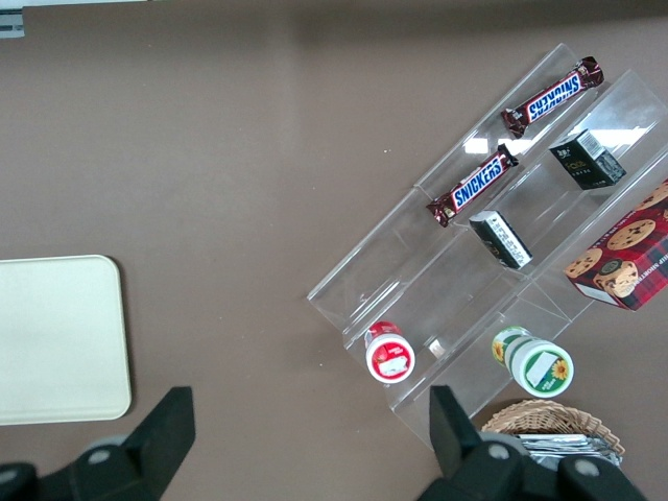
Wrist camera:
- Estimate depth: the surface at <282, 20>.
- ~23.4 inches.
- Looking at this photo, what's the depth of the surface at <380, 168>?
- ~24.2 inches.
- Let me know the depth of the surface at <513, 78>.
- ~24.1 inches.
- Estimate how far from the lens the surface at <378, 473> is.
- ~25.6 inches.
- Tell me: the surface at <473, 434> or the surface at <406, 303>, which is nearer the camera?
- The surface at <473, 434>.
